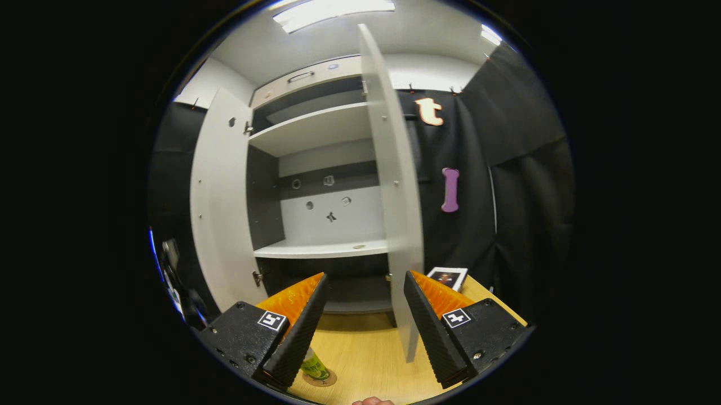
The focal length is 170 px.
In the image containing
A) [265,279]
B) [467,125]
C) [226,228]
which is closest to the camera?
[226,228]

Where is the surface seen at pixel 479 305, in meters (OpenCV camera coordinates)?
(0.072, 0.062, 0.067)

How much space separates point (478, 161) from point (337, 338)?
1.194 metres

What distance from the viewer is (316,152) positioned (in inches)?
28.83

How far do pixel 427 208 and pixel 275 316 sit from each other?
2.883ft

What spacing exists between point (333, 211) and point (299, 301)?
675mm

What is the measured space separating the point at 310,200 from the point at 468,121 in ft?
3.624

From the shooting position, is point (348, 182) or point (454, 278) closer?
point (454, 278)

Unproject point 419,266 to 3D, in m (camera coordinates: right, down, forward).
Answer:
(0.060, 0.059, 0.161)

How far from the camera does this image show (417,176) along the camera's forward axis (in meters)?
0.819

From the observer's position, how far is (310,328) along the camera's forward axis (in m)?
0.084

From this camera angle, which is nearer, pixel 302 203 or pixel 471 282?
pixel 471 282

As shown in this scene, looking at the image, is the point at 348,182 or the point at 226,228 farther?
the point at 348,182

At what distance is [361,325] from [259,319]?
1.822 feet

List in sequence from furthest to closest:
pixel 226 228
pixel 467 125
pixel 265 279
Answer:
1. pixel 467 125
2. pixel 265 279
3. pixel 226 228

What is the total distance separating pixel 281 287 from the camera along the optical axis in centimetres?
61.1

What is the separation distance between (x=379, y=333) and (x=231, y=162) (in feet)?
2.658

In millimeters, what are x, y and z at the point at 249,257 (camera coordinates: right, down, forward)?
(-397, 167, 488)

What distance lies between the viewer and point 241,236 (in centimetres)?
46.8

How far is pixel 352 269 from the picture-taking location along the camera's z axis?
736mm

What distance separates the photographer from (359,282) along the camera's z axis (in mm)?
639

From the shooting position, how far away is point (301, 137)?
57.4 cm

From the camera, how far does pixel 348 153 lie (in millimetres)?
718
